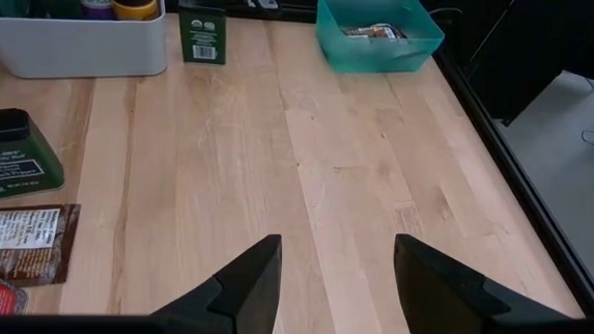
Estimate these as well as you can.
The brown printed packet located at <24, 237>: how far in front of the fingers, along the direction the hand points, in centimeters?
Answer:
16.7 cm
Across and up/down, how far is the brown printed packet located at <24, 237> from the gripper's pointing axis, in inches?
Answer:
left 10.4 in and down 3.5 in
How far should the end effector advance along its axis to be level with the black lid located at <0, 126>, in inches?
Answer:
6.8 in
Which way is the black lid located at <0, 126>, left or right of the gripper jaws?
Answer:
left
